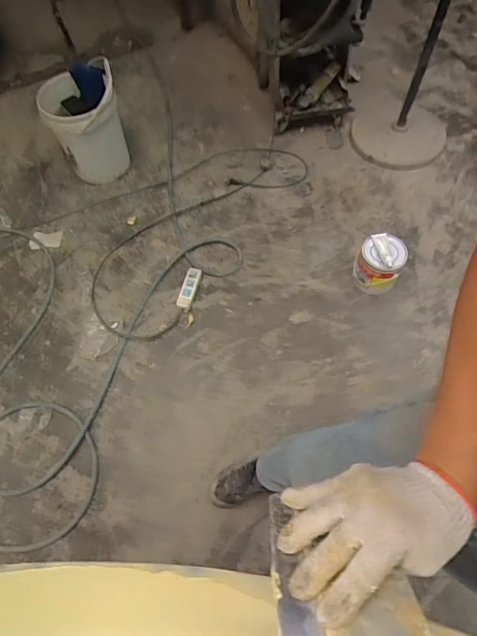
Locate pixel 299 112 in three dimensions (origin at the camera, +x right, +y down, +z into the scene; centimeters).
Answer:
(25.3, -86.1, 174.4)

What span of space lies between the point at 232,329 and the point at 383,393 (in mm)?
544

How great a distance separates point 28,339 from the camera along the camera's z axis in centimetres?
145.5

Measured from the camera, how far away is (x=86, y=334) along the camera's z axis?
1451 mm

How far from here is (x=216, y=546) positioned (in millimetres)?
1184

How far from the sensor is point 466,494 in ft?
1.149

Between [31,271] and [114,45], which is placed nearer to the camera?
[31,271]

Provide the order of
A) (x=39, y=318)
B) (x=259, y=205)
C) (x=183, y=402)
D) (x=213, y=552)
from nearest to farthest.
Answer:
(x=213, y=552) < (x=183, y=402) < (x=39, y=318) < (x=259, y=205)

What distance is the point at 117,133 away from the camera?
1.565 metres

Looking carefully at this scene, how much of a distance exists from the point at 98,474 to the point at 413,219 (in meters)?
1.460

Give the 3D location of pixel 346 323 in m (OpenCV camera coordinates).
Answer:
(0.377, 0.021, 1.458)

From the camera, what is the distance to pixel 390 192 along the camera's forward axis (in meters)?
1.672

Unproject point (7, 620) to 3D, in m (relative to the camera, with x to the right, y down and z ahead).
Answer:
(-0.185, 0.243, 0.327)

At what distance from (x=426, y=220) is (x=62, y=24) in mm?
1904

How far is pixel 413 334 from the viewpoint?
1440 millimetres

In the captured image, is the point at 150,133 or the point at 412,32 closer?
the point at 150,133

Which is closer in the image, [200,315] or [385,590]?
[385,590]

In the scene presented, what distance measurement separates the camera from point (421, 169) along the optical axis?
1743mm

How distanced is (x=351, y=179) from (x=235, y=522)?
4.468 ft

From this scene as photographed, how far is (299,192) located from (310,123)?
329 millimetres

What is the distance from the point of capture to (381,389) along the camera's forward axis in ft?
4.438

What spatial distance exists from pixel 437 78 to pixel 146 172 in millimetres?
1444

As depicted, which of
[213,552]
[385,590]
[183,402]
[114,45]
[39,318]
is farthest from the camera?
[114,45]
